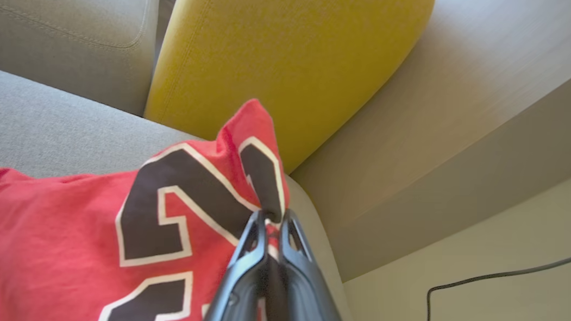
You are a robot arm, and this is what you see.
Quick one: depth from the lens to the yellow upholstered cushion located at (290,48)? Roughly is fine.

It's roughly 394 mm from the lens.

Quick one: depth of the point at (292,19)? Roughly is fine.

It's roughly 375 mm from the lens.

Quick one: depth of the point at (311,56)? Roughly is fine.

It's roughly 400 mm from the lens.

